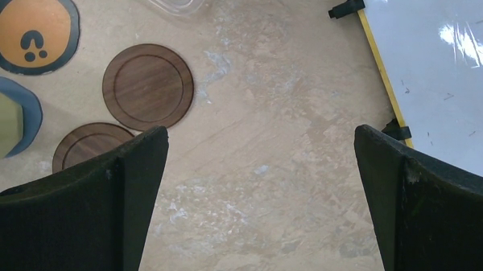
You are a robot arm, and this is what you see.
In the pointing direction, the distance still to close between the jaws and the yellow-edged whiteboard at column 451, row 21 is seventeen centimetres.
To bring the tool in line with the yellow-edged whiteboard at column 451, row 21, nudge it right.
